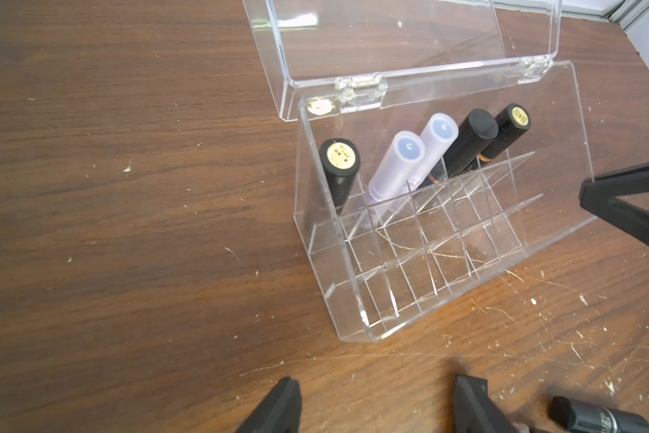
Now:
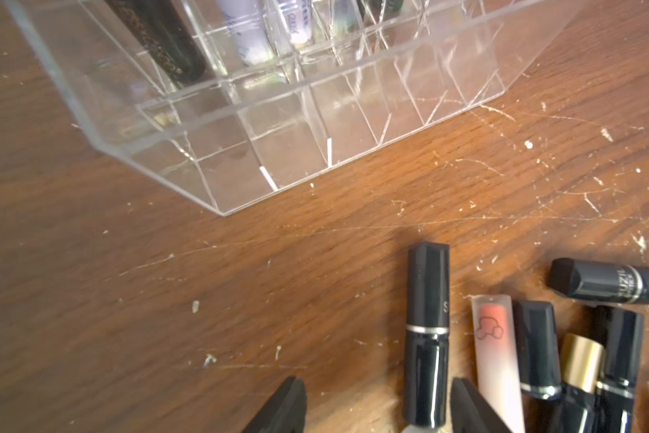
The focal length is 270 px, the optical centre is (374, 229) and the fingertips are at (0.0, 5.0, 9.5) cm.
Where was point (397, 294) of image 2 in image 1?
[443, 414]
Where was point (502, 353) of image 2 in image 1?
out of view
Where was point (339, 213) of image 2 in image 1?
[406, 340]
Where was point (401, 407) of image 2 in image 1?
out of view
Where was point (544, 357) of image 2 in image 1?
out of view
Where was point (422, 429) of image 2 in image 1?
out of view
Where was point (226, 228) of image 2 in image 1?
[325, 344]
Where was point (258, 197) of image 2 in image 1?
[362, 325]
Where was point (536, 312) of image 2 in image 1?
out of view
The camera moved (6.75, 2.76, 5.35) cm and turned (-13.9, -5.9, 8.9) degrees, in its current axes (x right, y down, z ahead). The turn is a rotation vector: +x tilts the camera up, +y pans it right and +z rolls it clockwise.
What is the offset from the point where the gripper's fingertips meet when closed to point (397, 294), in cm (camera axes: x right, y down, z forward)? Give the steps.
In image 1: (443, 414)
Lens distortion: small
Corrected for the turn = (443, 414) rotated by (13.9, 5.9, -8.9) degrees = (484, 321)
Parallax in x = 484 - 397 = 87 px
Pixels from centre = 484 - 374 = 110 px
Depth = (focal length * move right - pixels from centre * move ahead) / parallax = (270 * 6.75 - 110 * 5.35) / 87 = (1822.5 - 588.5) / 87 = 1234 / 87 = 14.2 cm
Right of the camera ~ 1.2 cm
Down from the camera ~ 3.1 cm
Offset = (right, down, depth) - fingertips = (1.2, 3.1, 14.2) - (0.0, 5.0, 9.5) = (1.2, -1.9, 4.7) cm
Would closing now pinch that exact spot? no
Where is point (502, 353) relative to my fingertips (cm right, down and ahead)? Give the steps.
In image 1: out of view, so can't triangulate
Depth by eye ~ 12.7 cm
Right of the camera ~ 6.0 cm
Down from the camera ~ 5.4 cm
Offset = (right, down, depth) - fingertips = (6.0, 5.4, 12.7) - (0.0, 5.0, 9.5) = (6.0, 0.4, 3.2) cm
Would closing now pinch that exact spot? no
